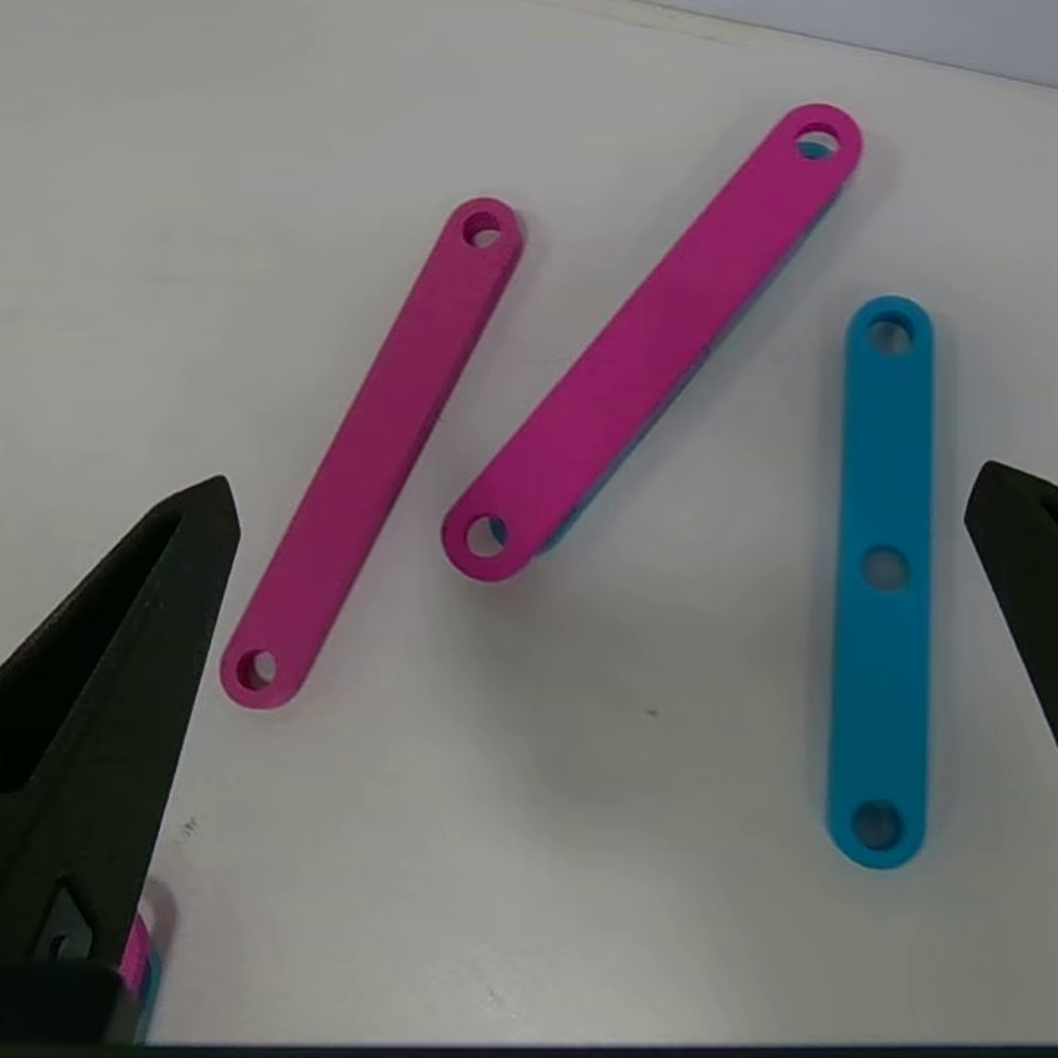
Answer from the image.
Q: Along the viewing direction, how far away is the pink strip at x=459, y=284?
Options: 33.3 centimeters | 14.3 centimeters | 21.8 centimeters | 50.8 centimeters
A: 21.8 centimeters
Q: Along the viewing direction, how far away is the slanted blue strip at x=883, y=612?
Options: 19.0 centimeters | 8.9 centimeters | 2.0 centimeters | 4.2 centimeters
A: 19.0 centimeters
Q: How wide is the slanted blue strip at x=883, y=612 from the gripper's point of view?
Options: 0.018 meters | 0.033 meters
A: 0.018 meters
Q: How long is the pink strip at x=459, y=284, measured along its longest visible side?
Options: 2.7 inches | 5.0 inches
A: 5.0 inches
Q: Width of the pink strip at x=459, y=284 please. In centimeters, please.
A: 1.9 centimeters
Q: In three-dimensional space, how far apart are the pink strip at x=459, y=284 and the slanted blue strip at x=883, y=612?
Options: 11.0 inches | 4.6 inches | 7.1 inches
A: 4.6 inches
